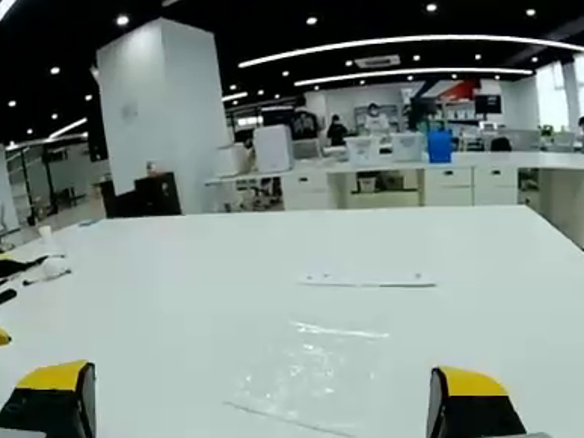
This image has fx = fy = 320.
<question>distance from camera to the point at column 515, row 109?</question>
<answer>around 530.7 centimeters</answer>
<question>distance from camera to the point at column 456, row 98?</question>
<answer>around 593.6 centimeters</answer>
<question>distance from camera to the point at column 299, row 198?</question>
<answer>around 266.0 centimeters</answer>
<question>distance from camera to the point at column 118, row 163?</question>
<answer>around 294.2 centimeters</answer>
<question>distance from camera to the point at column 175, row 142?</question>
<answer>around 274.0 centimeters</answer>
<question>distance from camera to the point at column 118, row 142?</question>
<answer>around 288.2 centimeters</answer>
